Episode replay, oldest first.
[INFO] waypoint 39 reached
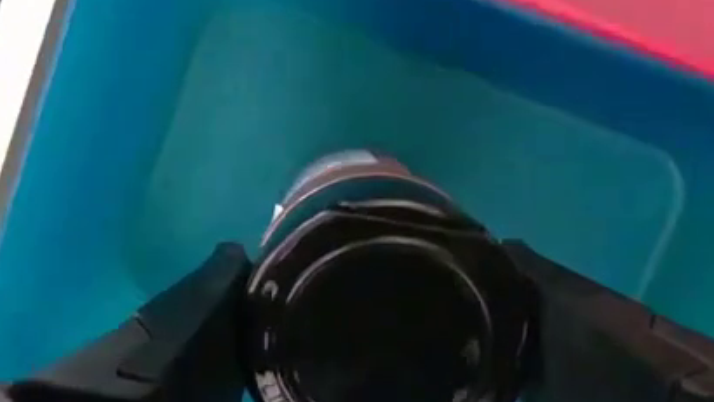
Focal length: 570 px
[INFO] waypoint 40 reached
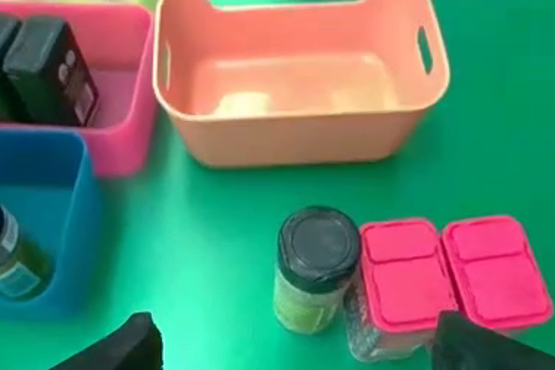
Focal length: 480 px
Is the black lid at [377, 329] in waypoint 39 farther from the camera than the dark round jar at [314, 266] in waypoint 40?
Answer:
No.
